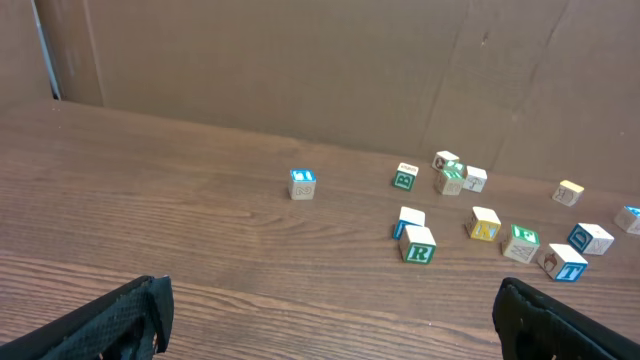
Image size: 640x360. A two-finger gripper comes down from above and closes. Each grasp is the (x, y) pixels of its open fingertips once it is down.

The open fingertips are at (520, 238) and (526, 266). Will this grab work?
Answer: Yes

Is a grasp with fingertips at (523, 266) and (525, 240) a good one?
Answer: Yes

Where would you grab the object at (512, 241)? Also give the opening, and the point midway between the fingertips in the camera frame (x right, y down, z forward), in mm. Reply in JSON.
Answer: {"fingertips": [[503, 236], [521, 261]], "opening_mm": 47, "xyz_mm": [240, 84, 407]}

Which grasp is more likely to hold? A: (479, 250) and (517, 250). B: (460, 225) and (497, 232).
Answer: B

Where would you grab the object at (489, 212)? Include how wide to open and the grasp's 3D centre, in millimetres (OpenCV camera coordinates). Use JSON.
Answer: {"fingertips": [[463, 213], [483, 243]], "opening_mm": 64, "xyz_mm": [203, 63, 434]}

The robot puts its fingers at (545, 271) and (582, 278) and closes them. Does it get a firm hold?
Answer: Yes

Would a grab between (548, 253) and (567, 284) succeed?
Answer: Yes

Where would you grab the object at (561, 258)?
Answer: [[540, 248], [576, 289]]

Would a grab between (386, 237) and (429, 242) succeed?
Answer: Yes

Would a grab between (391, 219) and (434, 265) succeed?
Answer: Yes

